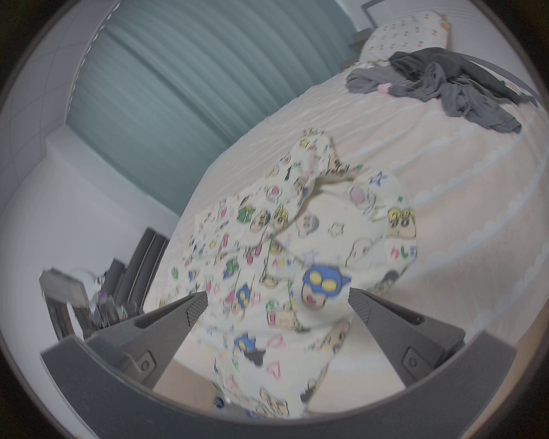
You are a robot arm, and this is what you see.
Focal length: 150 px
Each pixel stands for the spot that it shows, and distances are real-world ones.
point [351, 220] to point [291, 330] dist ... 160 mm
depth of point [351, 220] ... 187 mm
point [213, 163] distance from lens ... 1312 mm
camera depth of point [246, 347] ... 165 mm
